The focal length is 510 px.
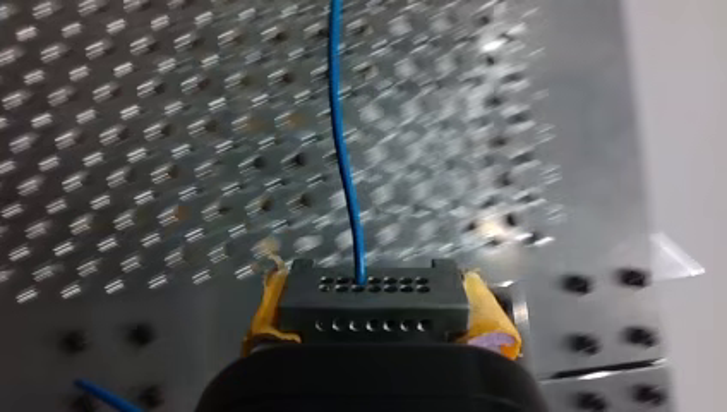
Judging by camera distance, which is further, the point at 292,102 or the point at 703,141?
the point at 703,141

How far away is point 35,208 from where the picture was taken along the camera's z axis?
237 millimetres

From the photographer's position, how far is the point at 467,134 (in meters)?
0.251

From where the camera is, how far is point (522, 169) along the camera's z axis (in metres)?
0.253

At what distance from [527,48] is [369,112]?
0.274 ft

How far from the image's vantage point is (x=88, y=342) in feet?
0.789

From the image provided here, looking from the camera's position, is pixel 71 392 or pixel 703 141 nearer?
pixel 71 392

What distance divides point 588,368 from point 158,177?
228mm

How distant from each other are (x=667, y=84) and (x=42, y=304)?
1.071ft

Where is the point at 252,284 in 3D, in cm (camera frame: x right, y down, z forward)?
(-5.4, 3.0, 24.5)

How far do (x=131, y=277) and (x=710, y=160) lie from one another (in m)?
0.299

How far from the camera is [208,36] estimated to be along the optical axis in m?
0.241

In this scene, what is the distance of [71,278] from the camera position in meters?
0.239

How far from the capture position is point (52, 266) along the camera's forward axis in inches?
9.39

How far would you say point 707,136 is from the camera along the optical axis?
273mm

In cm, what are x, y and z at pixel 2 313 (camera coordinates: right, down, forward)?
(-16.7, 4.3, 23.7)

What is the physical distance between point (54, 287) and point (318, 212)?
12.6cm

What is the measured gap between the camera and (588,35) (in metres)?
0.255

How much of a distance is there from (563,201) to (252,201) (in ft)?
0.496

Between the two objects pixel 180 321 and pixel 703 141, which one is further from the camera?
pixel 703 141

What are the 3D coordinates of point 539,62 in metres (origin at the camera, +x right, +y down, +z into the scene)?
(0.085, -0.077, 0.253)
